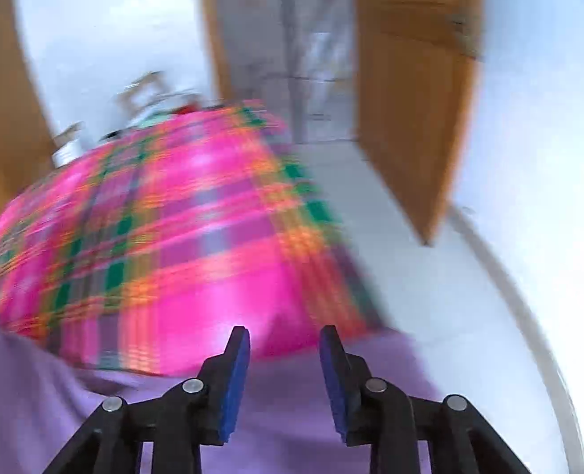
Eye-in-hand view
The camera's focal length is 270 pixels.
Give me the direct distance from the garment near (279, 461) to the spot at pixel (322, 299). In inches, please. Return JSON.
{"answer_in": 4.6}
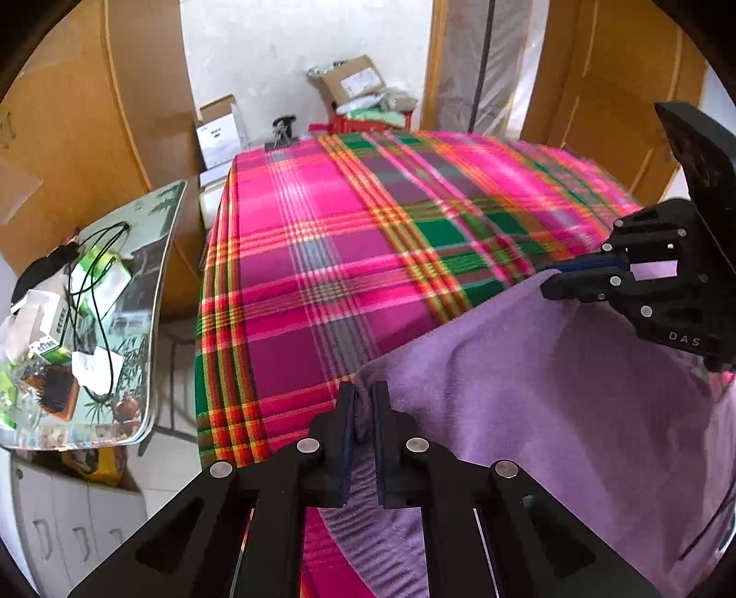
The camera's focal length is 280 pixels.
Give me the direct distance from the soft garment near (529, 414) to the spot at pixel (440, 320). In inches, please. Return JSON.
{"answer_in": 3.1}
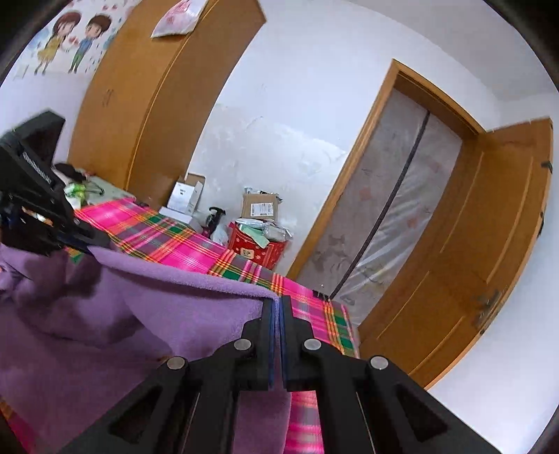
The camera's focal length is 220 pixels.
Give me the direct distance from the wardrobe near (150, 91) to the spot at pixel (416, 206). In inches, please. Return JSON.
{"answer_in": 73.7}
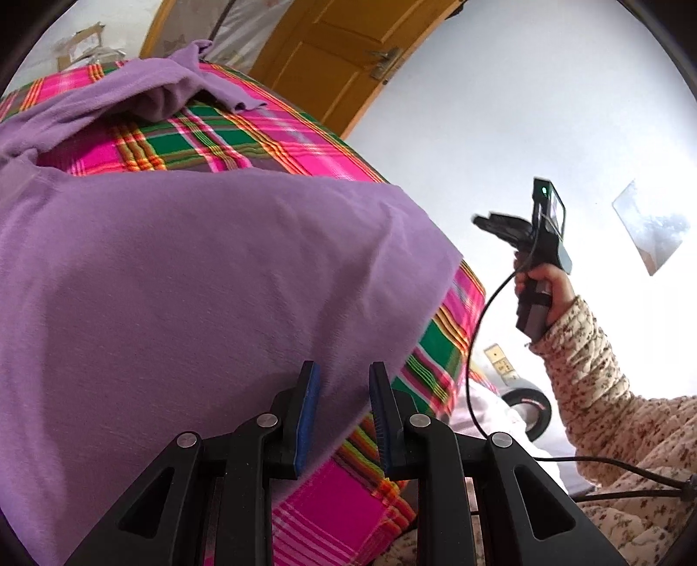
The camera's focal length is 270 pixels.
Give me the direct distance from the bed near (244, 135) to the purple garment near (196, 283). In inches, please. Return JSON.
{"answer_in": 7.7}
